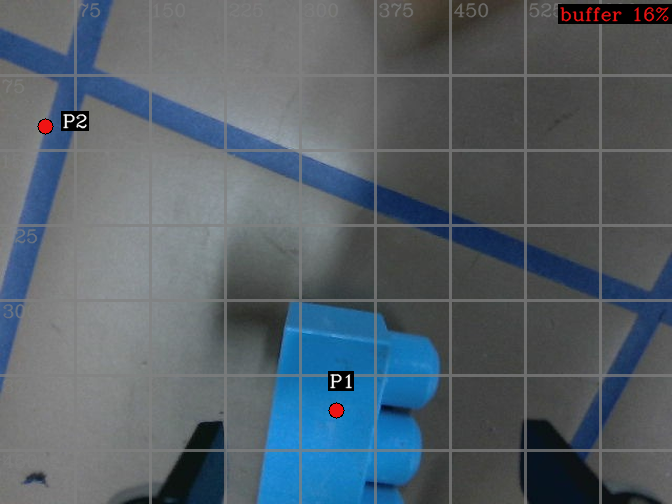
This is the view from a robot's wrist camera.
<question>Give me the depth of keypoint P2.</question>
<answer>about 18 cm</answer>
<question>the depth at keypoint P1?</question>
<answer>about 17 cm</answer>
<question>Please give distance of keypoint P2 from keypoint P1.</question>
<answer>about 15 cm</answer>
